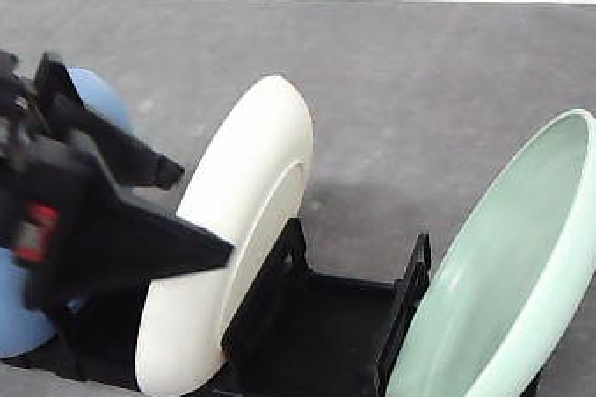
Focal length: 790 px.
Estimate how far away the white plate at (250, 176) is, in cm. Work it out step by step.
True span ≈ 18.3 cm
Opposite edges: (145, 392), (296, 91)
Apparent span = √((296 - 145)² + (392 - 91)²) = 337 px
Distance = focal length · true span / apparent span = 790 · 18.3 / 337 = 42.9 cm
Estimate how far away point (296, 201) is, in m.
0.494
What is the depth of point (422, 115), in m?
0.664
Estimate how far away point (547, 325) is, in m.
0.321
